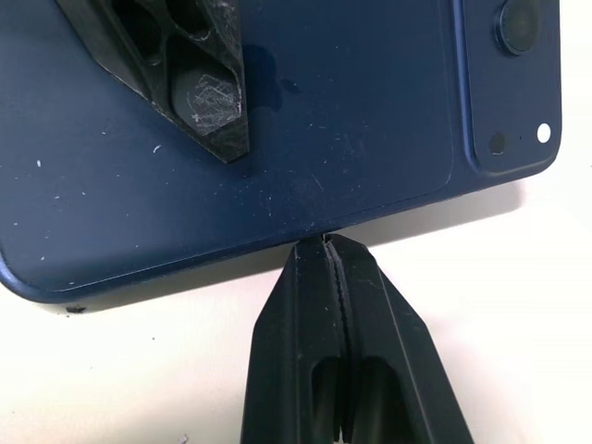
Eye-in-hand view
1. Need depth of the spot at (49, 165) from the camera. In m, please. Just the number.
0.078
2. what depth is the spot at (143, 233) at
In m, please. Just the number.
0.083
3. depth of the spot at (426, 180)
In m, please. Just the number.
0.104
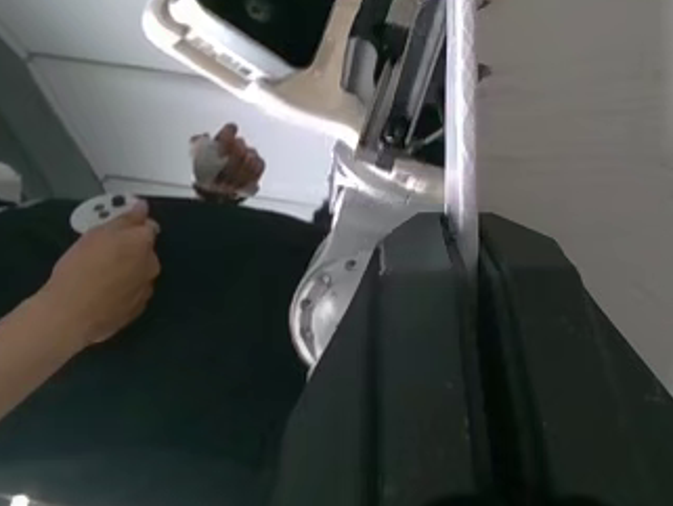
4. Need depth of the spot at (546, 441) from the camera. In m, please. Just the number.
0.064
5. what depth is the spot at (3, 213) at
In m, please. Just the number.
0.965
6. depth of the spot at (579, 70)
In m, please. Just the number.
0.109
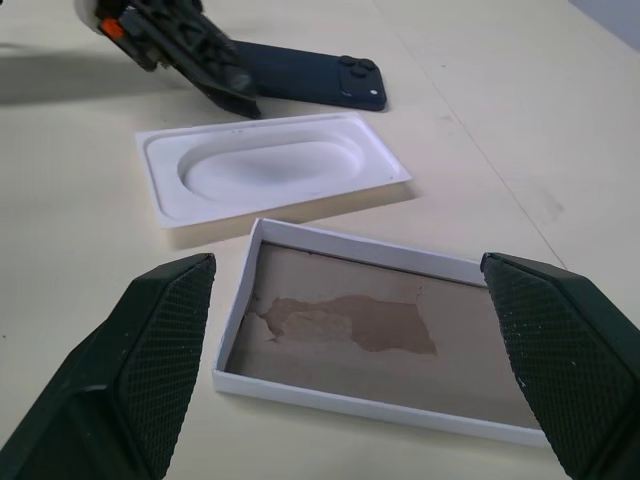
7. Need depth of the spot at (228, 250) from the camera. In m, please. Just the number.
0.226
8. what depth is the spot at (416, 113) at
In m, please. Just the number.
0.357
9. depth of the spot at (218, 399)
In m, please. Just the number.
0.171
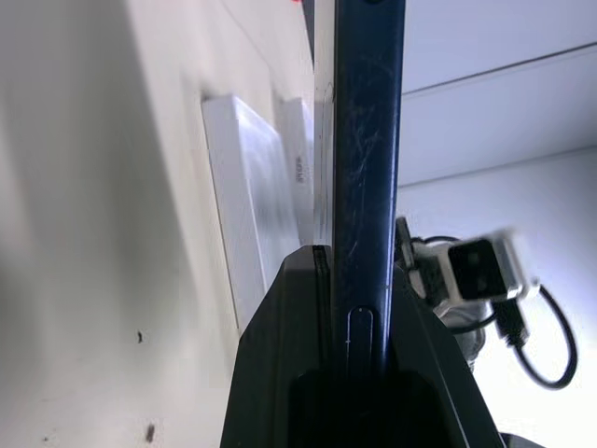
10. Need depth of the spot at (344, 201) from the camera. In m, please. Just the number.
0.060
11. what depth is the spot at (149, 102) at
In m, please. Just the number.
0.173
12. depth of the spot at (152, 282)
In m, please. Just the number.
0.150
